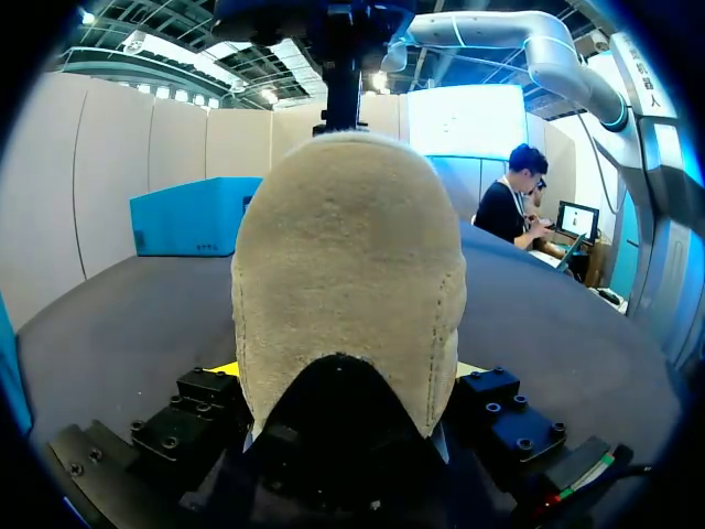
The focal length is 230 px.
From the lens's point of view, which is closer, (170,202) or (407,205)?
(407,205)

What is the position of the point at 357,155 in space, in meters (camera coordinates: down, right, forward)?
(-0.034, 0.002, 0.064)

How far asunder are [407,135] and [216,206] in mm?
2166

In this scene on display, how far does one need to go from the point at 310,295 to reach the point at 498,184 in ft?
4.588

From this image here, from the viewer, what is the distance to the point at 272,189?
6.7cm

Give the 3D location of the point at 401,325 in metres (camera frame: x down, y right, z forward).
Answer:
(0.017, 0.015, 0.067)

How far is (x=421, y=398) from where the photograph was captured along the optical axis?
0.067 metres

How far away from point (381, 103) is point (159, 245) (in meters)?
2.340

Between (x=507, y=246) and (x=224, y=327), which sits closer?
(x=224, y=327)

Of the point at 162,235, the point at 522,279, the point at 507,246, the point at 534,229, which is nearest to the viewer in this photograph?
the point at 522,279

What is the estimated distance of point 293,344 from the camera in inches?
2.65

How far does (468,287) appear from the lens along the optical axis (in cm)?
26.7

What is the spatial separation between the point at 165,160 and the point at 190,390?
2.347m

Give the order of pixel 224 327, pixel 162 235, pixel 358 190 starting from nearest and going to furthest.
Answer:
pixel 358 190 → pixel 224 327 → pixel 162 235

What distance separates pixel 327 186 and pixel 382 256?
0.085ft

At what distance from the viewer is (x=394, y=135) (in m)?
1.993

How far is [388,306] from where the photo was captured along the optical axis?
67 mm

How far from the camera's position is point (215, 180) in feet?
1.056

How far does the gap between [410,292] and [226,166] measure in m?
2.781

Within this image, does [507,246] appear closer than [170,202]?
No

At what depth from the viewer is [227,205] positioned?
0.360 m

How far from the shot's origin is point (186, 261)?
0.348 m

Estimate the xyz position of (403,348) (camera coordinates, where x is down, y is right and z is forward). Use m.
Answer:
(0.024, 0.016, 0.067)
